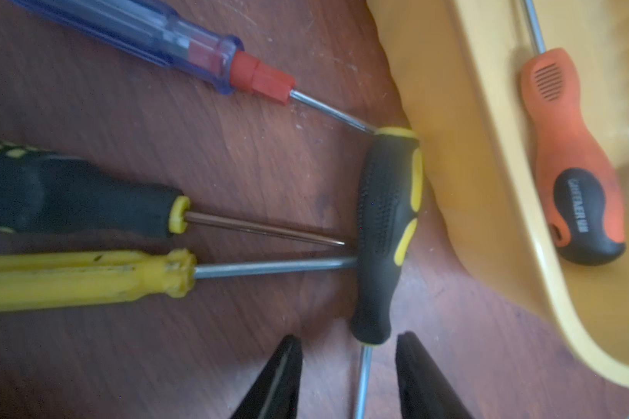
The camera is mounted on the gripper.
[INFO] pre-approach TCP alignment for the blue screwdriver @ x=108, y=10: 0.085 m left, 0.102 m up.
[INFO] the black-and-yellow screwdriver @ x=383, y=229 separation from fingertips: 0.041 m.
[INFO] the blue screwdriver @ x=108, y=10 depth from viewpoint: 0.091 m.
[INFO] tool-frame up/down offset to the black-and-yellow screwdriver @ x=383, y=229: 0.032 m up.
